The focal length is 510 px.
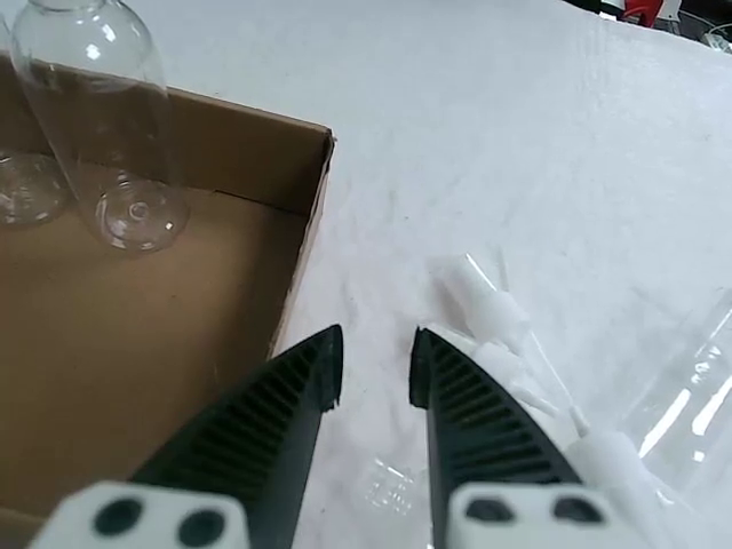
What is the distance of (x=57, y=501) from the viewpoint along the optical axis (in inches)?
6.81

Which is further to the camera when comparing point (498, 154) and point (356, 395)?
point (498, 154)

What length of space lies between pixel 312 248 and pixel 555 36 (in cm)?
27.8

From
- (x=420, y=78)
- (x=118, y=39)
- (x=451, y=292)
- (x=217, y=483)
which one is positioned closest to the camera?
(x=217, y=483)

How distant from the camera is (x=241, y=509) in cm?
7.5

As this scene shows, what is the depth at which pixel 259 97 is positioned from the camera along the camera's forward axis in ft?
0.981

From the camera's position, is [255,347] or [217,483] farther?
[255,347]

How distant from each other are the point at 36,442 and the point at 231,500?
0.485 feet

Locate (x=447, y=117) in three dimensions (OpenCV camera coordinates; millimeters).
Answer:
(44, -97, 318)

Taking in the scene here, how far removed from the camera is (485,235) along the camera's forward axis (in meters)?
0.271

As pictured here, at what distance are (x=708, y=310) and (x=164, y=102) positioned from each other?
0.907 feet

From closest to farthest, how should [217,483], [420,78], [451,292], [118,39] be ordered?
[217,483], [118,39], [451,292], [420,78]

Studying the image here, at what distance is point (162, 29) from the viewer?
1.045 ft

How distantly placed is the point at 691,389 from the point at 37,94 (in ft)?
0.952

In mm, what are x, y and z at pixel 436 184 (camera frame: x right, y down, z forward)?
(33, -50, 285)

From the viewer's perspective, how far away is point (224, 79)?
302 millimetres

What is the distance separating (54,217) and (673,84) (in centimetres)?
41.2

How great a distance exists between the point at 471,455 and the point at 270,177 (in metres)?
0.178

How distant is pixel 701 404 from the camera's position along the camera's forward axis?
0.238m

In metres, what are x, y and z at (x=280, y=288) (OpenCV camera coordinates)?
(-0.043, 0.006, 0.231)

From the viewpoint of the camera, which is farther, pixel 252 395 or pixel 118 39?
pixel 118 39

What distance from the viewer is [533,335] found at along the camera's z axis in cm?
24.3

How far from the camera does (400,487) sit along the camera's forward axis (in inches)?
7.80
